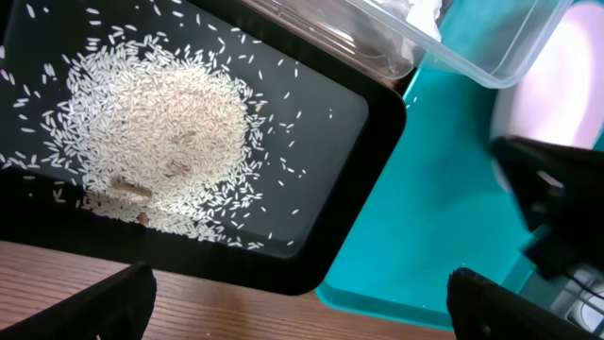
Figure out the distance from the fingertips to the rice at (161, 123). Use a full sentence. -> The rice at (161, 123) is located 17.6 cm from the end effector's fingertips.
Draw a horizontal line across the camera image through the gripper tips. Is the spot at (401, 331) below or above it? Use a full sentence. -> The spot at (401, 331) appears below the gripper tips in the camera image.
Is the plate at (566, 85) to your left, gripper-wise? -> No.
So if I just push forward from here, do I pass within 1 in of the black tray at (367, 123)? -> No.
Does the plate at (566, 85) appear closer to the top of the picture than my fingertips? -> Yes.
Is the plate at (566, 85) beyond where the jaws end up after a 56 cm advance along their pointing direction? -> No.
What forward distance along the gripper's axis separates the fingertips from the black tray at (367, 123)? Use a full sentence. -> The fingertips would come level with the black tray at (367, 123) after a forward move of 18.9 cm.
